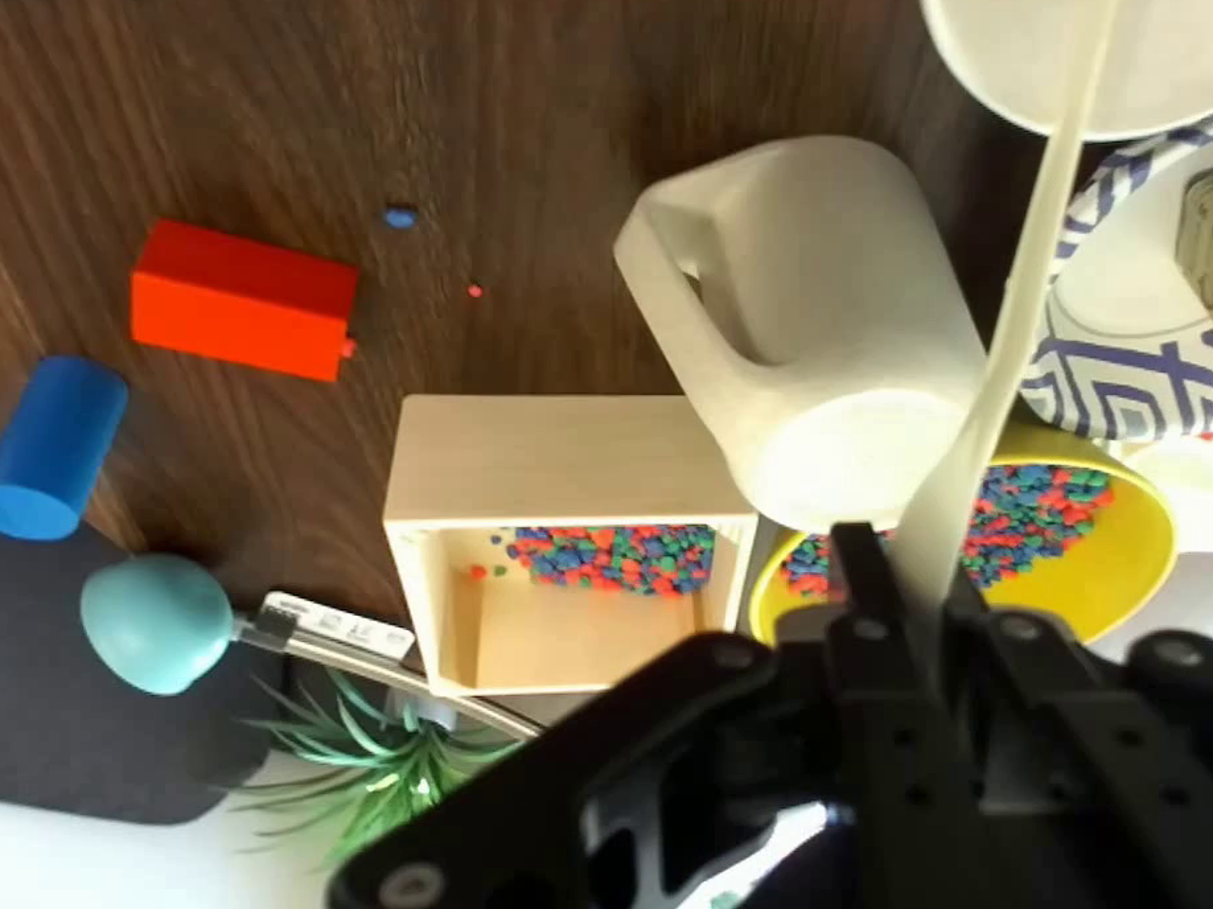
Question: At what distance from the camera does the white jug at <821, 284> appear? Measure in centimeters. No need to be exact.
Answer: It's about 27 centimeters away.

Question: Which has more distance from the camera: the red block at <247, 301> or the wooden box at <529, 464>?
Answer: Probably the wooden box.

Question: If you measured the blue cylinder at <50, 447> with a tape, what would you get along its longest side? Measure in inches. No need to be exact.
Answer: Somewhere around 3 inches.

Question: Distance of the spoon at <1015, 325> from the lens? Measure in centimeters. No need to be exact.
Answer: Maybe 17 centimeters.

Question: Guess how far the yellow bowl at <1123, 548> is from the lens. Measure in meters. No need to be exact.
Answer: Approximately 0.44 meters.

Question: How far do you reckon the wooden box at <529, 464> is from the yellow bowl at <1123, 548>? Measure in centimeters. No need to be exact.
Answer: That's roughly 27 centimeters.

